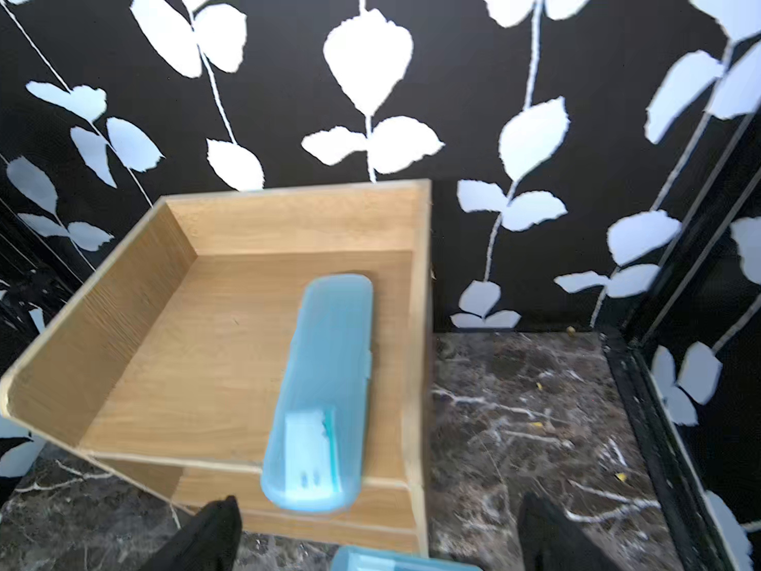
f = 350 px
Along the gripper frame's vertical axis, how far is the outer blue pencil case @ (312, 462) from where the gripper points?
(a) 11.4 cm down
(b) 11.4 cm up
a
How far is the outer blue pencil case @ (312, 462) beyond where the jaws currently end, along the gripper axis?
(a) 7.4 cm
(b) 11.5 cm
b
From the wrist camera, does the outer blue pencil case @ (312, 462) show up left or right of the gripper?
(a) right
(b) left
b
